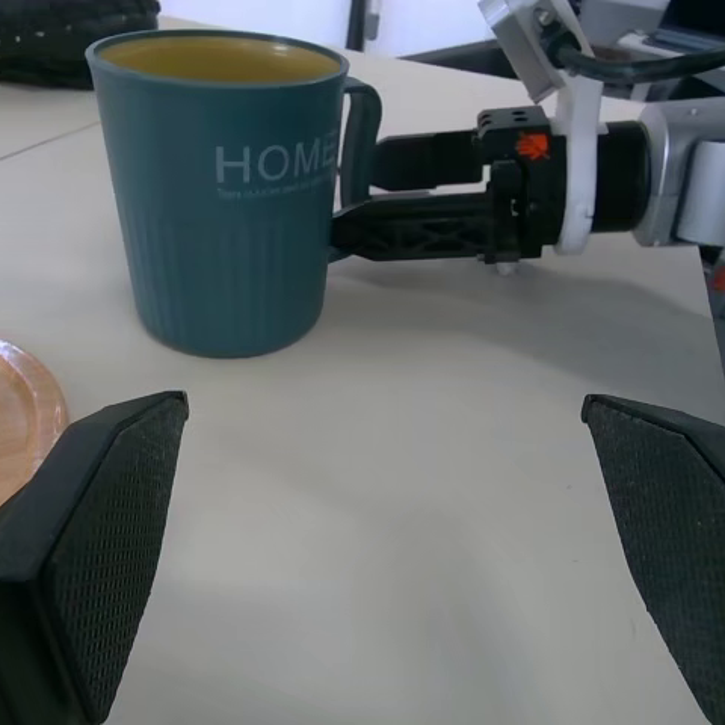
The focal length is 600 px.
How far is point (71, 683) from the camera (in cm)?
6.3
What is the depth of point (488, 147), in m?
0.23
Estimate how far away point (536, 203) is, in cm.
22.9
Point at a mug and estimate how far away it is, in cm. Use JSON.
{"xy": [221, 120], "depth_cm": 16.5}
